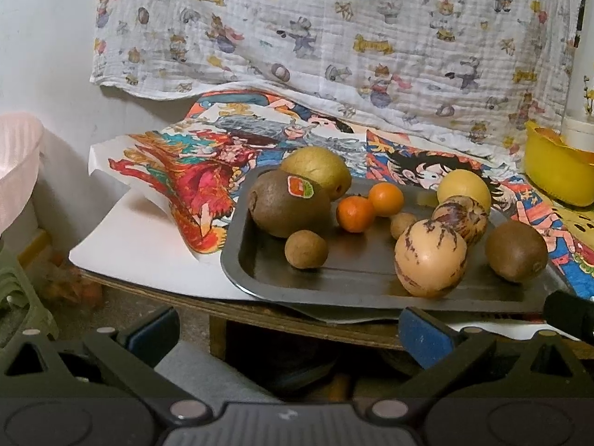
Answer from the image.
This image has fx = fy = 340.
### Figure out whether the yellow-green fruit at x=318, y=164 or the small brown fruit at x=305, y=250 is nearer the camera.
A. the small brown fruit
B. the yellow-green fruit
A.

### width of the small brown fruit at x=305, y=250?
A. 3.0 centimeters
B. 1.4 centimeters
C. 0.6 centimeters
A.

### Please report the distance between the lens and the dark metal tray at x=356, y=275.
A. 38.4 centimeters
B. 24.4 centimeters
B.

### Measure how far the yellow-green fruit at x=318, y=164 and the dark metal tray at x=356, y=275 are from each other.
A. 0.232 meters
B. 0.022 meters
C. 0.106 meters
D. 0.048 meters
C.

